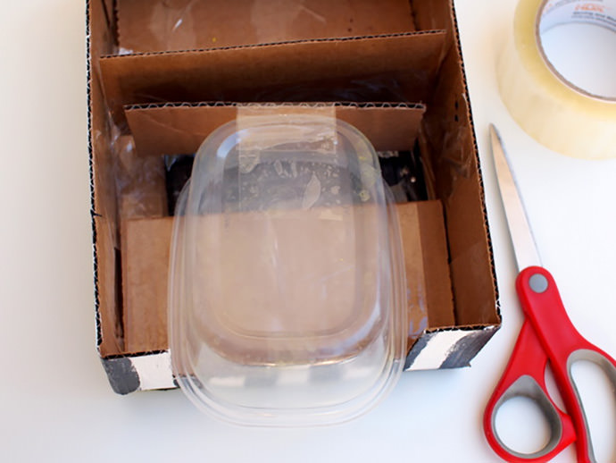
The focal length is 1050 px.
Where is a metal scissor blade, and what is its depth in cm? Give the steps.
Location: (513, 206)
Edges: (490, 124), (529, 265)
Apparent size = sqrt((529 - 490)^2 + (265 - 124)^2) = 146 px
Real size ≈ 8.6 cm
Distance = focal length * real size / apparent size = 1050 * 8.6 / 146 = 61.8 cm
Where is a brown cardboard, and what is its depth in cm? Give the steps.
Location: (277, 71)
Edges: (103, 81), (437, 63)
Apparent size = sqrt((437 - 103)^2 + (81 - 63)^2) = 334 px
Real size ≈ 19.2 cm
Distance = focal length * real size / apparent size = 1050 * 19.2 / 334 = 60.4 cm
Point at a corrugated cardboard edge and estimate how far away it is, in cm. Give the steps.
Location: (213, 115)
Edges: (130, 126), (420, 121)
Apparent size = sqrt((420 - 130)^2 + (126 - 121)^2) = 290 px
Real size ≈ 16.4 cm
Distance = focal length * real size / apparent size = 1050 * 16.4 / 290 = 59.4 cm
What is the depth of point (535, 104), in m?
0.620
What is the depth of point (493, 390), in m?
0.595
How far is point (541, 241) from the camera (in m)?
0.626
